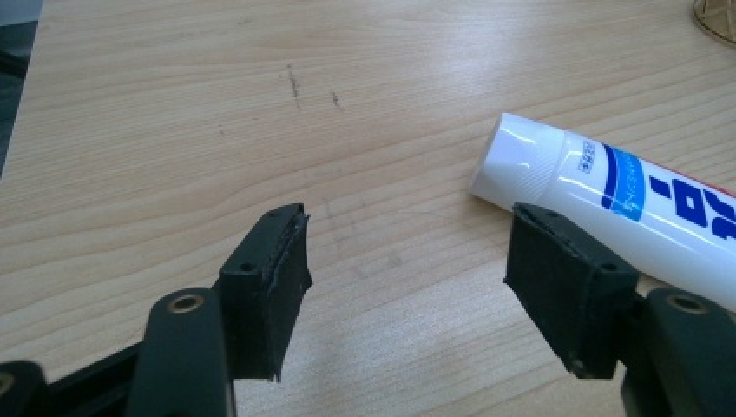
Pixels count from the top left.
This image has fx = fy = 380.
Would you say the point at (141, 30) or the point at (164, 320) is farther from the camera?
the point at (141, 30)
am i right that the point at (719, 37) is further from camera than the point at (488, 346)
yes
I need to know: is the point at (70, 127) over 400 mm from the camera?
no
